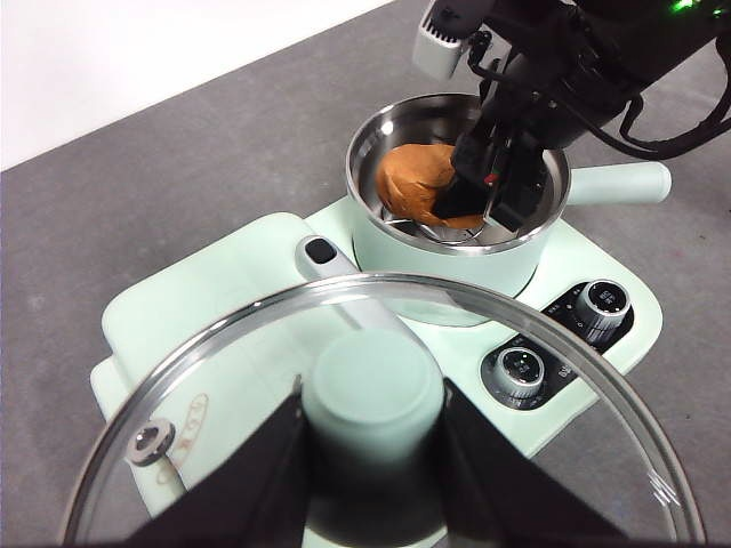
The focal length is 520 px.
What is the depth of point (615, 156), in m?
0.57
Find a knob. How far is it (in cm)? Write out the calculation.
Pixel: (519, 365)
Edge pixels: (511, 395), (526, 348)
Span in the image = √((526 - 511)² + (395 - 348)²) = 49 px
Actual span ≈ 3.3 cm
Depth = focal length · actual span / span in the image = 520 · 3.3 / 49 = 35.0 cm
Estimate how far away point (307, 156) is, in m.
0.58
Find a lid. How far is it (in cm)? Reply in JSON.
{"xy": [249, 356], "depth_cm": 34.4}
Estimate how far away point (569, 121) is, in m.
0.30
